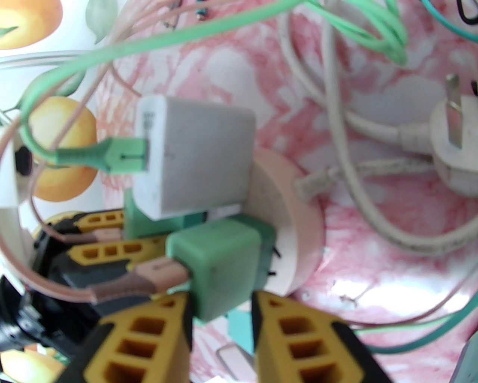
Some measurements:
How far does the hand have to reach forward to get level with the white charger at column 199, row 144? 0.04 m
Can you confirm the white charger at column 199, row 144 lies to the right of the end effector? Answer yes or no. no
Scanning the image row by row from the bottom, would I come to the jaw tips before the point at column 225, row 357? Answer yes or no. no
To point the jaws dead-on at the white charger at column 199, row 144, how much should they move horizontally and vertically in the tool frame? left: 0.01 m and up: 0.05 m
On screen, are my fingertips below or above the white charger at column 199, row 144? below
